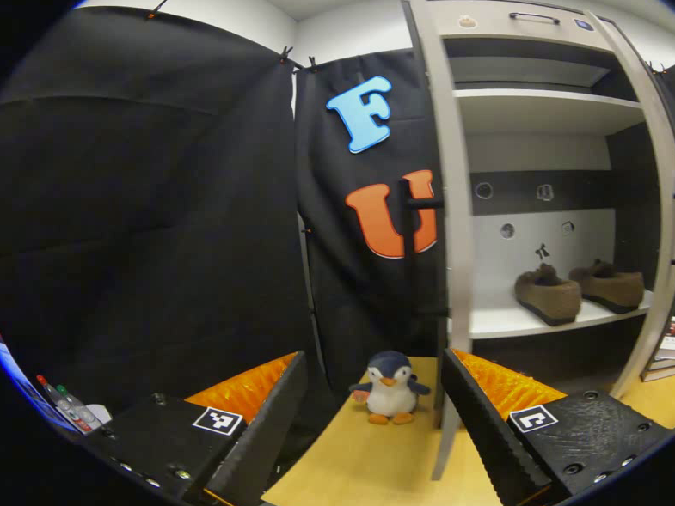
the surface at 491,48 distance from lens: 34.0 cm
the surface at 465,231 depth: 16.5 cm
closest to lens, the surface at 286,204 or the surface at 453,35: the surface at 453,35
range the surface at 286,204 to the surface at 291,164: 20.2 cm
the surface at 291,164 range from camera: 112.5 cm
straight-line distance the surface at 491,48 to the surface at 453,35: 10.3 cm
depth at the surface at 161,233: 69.1 cm
depth reading for the surface at 174,369: 67.8 cm
